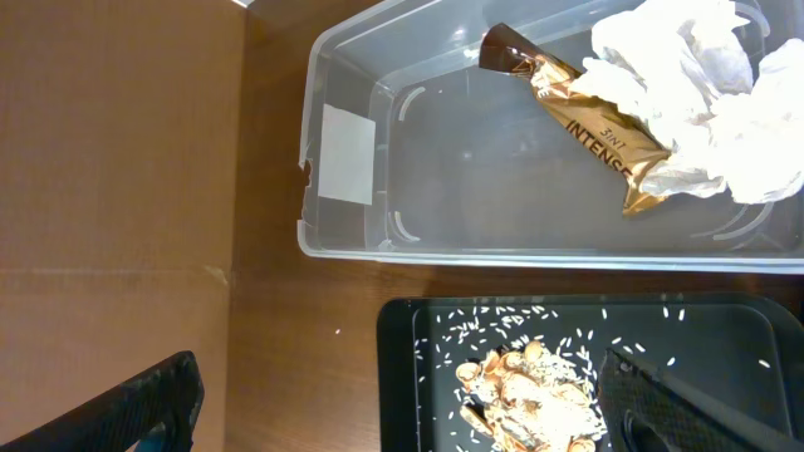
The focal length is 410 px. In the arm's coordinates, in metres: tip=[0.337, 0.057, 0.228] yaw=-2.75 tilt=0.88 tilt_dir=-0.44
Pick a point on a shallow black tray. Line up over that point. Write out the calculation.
Shallow black tray: at (738, 330)
Going straight down, the gripper lands at: (618, 318)
Offset right in the picture ≈ 0.063 m
Offset up in the picture ≈ -0.003 m
Picture right, in the arm's axes = (cos(yaw), sin(yaw)) = (cos(-2.75), sin(-2.75)) = (-0.924, -0.382)
Picture up, in the arm's axes = (-sin(yaw), cos(yaw)) = (0.382, -0.924)
Move = offset right · picture right + offset up · picture up = 0.063 · (-0.924, -0.382) + (-0.003) · (0.382, -0.924) = (-0.059, -0.021) m
Goal = tip + move = (0.337, 0.057) + (-0.059, -0.021) = (0.278, 0.036) m
Distance to move = √((-0.059)² + (-0.021)²) = 0.063 m
Lined up before moving (within 0.02 m)? 0.063 ≥ 0.02, so no
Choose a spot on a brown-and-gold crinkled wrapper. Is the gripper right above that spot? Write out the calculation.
Brown-and-gold crinkled wrapper: at (607, 131)
Going straight down, the gripper lands at: (618, 318)
Offset right in the picture ≈ 0.008 m, after correcting for the viewing angle (in raw pixels, the point is left of the landing spot)
Offset up in the picture ≈ 0.119 m
Picture right, in the arm's axes = (cos(yaw), sin(yaw)) = (cos(-2.75), sin(-2.75)) = (-0.924, -0.382)
Picture up, in the arm's axes = (-sin(yaw), cos(yaw)) = (0.382, -0.924)
Move = offset right · picture right + offset up · picture up = 0.008 · (-0.924, -0.382) + 0.119 · (0.382, -0.924) = (0.038, -0.113) m
Goal = tip + move = (0.337, 0.057) + (0.038, -0.113) = (0.375, -0.056) m
Distance to move = √(0.038² + (-0.113)²) = 0.119 m
Lined up (within 0.02 m)? 0.119 ≥ 0.02, so no
